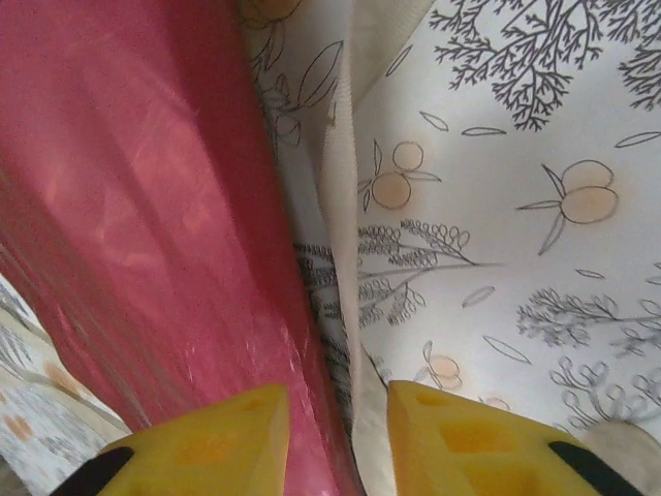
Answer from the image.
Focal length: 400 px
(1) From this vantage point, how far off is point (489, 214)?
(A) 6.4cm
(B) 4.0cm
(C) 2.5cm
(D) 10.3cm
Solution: (D) 10.3cm
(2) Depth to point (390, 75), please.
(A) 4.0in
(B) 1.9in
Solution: (A) 4.0in
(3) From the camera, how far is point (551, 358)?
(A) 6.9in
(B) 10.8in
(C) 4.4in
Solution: (C) 4.4in
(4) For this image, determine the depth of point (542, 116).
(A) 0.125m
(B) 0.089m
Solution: (B) 0.089m
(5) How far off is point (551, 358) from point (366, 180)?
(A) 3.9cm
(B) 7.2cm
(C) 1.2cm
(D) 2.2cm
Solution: (B) 7.2cm
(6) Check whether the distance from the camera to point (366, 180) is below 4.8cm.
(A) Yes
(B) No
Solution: (B) No
